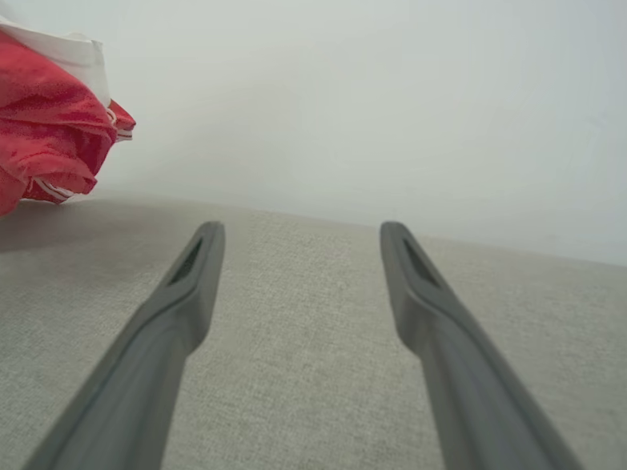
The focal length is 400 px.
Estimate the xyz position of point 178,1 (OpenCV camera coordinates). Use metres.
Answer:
(-0.185, -0.321, 0.506)

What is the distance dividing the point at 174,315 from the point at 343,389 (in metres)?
0.16

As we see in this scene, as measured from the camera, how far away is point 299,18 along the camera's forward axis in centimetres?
47.1

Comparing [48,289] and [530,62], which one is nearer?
[48,289]

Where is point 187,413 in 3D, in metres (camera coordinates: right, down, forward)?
(-0.066, 0.093, 0.206)

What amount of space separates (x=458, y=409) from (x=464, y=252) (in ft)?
1.05

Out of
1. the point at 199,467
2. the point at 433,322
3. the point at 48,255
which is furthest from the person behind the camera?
the point at 48,255

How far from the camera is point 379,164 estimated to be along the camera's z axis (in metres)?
0.53

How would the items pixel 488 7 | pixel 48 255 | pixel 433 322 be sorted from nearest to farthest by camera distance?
pixel 433 322 < pixel 48 255 < pixel 488 7

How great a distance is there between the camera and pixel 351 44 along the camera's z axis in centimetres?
46.7

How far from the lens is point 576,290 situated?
0.31m

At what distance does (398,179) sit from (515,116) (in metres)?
0.15

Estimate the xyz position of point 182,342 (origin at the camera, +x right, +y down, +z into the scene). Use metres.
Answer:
(-0.027, 0.022, 0.079)

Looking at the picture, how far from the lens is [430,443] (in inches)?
7.69

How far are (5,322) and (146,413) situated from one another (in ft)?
0.90

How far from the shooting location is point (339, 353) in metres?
0.24

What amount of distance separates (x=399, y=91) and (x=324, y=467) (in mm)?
419

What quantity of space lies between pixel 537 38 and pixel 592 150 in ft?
0.47

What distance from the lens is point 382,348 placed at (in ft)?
0.81

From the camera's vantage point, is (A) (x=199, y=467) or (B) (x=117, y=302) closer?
(A) (x=199, y=467)

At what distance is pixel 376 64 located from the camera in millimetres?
470

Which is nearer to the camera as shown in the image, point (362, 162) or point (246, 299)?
point (246, 299)

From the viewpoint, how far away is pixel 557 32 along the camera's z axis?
402 millimetres
